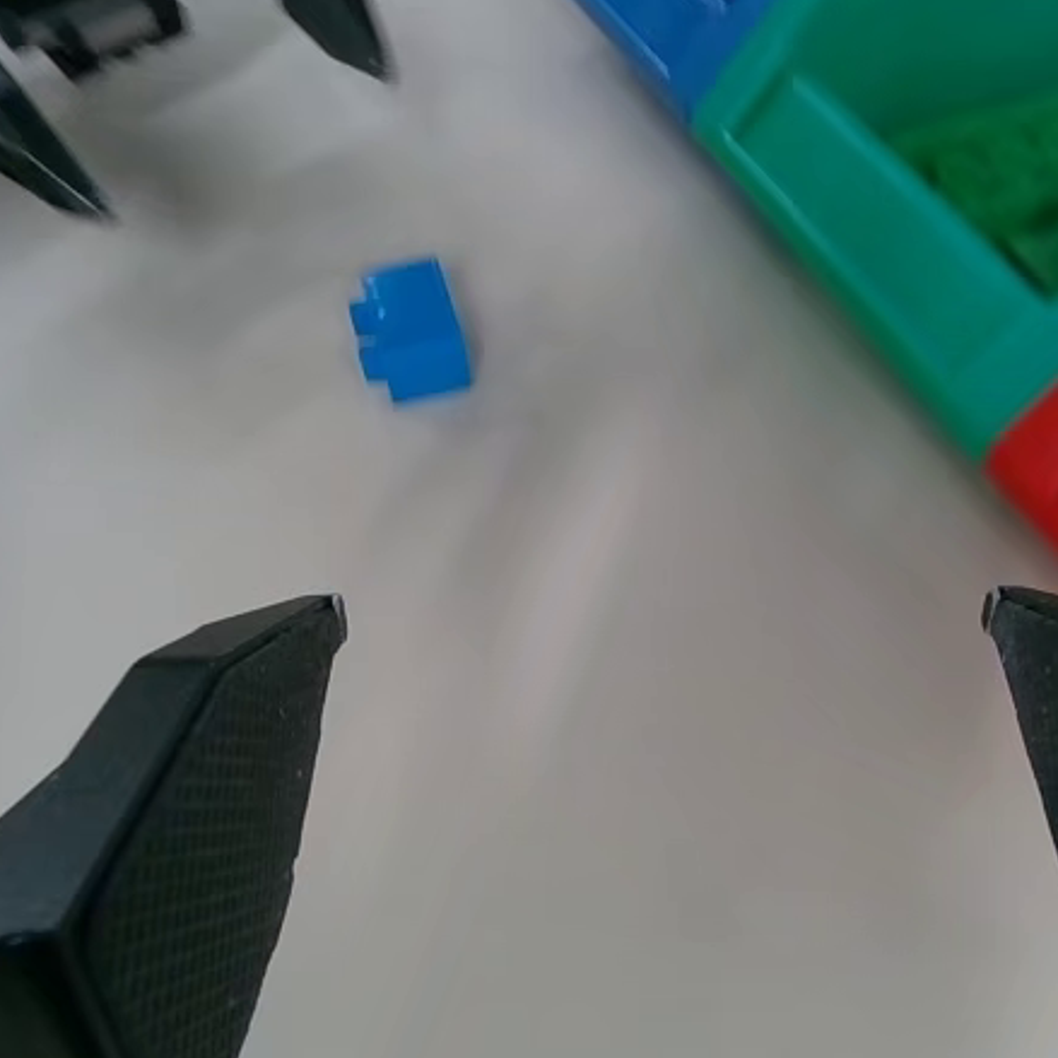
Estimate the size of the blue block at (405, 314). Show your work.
Real size ~ 3.2 cm
Edge pixels: (395, 265), (422, 395)
Size in pixels = sqrt((422 - 395)**2 + (395 - 265)**2) = 133 px
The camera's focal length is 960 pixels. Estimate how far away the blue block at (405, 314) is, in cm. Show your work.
Distance from the camera = focal length * real size / size in pixels = 960 * 3.2 / 133 = 23.1 cm
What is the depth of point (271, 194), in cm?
27.2
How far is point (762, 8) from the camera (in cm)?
21.8
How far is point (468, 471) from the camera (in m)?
0.217
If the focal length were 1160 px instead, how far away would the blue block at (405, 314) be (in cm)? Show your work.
Distance from the camera = focal length * real size / size in pixels = 1160 * 3.2 / 133 = 27.9 cm
